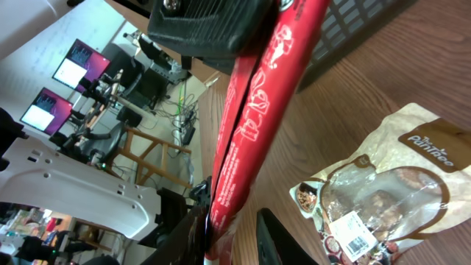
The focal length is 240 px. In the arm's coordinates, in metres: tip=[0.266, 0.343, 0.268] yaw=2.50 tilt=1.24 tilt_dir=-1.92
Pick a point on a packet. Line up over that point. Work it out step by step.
Packet: pixel (388, 197)
Going straight down, the gripper lands at: (232, 219)
Gap right in the picture ≈ 0.030 m
Gap up in the picture ≈ 0.091 m
Picture right, in the arm's axes = (cos(yaw), sin(yaw)) = (cos(2.50), sin(2.50)) = (-0.801, 0.598)
Picture up, in the arm's axes = (-sin(yaw), cos(yaw)) = (-0.598, -0.801)
Move = gap right * picture right + gap up * picture up = 0.030 * (-0.801, 0.598) + 0.091 * (-0.598, -0.801) = (-0.078, -0.055) m
Target = tip + move = (0.266, 0.343) + (-0.078, -0.055) = (0.188, 0.288) m
Distance to move = sqrt((-0.078)^2 + (-0.055)^2) = 0.095 m
Lined up before moving (within 0.02 m)? 0.095 >= 0.02, so no
